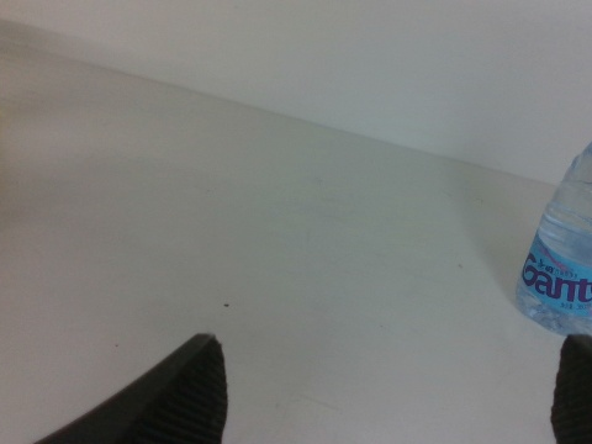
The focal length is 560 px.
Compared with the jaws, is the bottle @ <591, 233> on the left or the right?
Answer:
For the bottle @ <591, 233>, it's right.
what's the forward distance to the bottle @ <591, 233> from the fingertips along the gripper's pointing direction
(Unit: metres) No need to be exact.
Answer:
The bottle @ <591, 233>: 0.23m.
